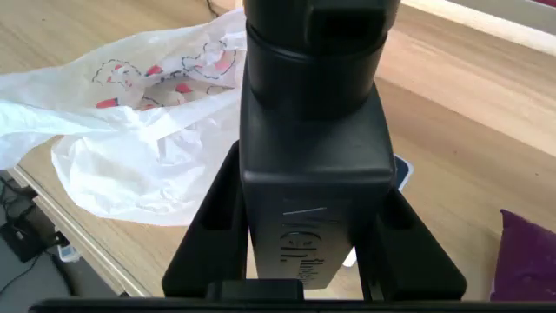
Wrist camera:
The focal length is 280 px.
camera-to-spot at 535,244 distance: 27.5 centimetres
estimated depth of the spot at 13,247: 108.4 centimetres
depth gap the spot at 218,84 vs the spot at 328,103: 37.6 centimetres
